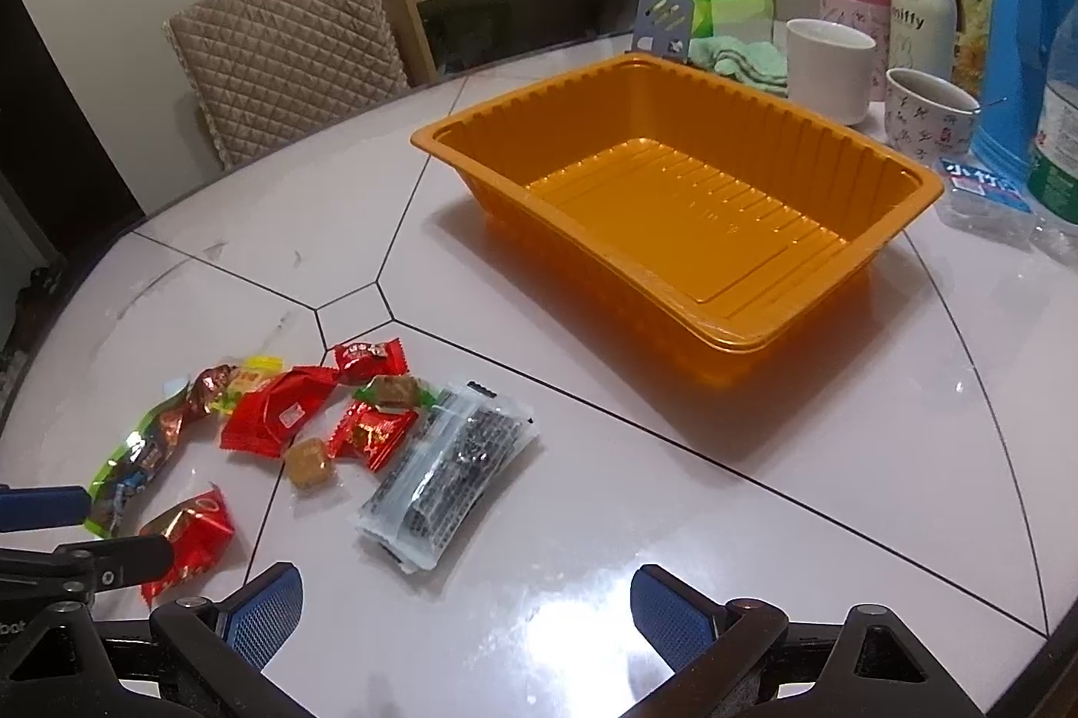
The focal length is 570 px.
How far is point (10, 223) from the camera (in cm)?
215.1
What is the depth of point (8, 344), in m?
2.02
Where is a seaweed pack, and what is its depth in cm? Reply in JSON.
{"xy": [448, 471], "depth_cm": 24.1}
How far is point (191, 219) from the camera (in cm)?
52.7
